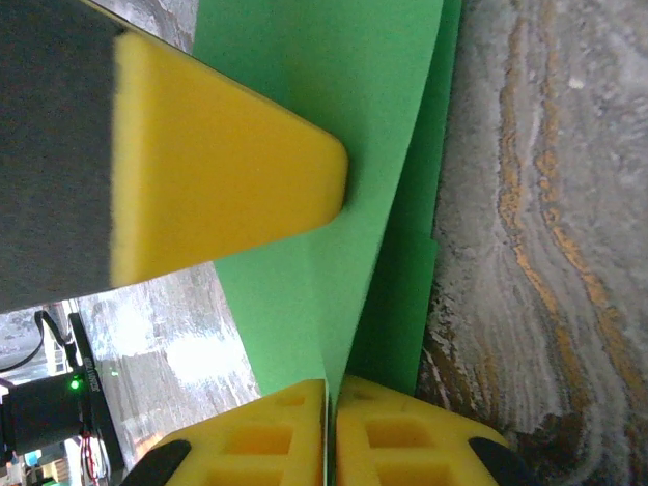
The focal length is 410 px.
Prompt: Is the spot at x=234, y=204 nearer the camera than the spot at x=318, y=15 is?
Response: Yep.

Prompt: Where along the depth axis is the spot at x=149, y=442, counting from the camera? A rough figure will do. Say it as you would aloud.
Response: Twenty-six centimetres.

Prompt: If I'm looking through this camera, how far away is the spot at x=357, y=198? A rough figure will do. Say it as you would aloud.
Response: Eight centimetres.

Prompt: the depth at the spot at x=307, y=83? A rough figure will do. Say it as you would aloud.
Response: Nine centimetres.

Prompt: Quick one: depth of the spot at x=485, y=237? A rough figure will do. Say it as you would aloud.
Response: Seven centimetres.

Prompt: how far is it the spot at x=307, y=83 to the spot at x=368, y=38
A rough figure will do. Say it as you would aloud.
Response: Two centimetres.

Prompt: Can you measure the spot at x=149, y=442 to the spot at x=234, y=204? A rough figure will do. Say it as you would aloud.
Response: Twenty-five centimetres.

